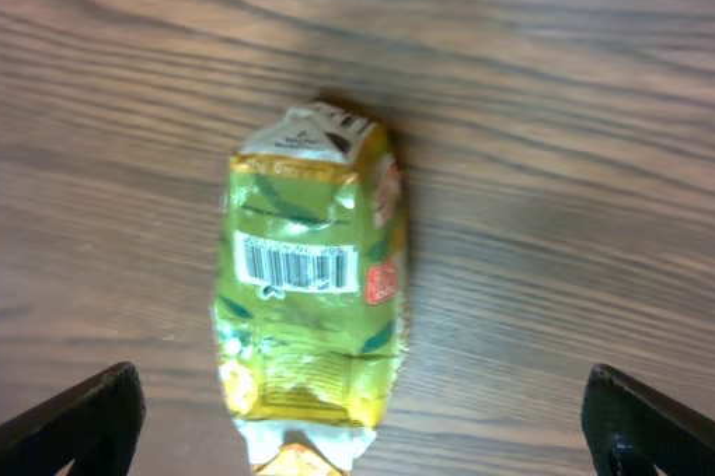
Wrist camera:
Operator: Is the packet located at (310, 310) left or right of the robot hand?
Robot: left
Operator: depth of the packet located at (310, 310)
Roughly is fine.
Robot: 6 inches
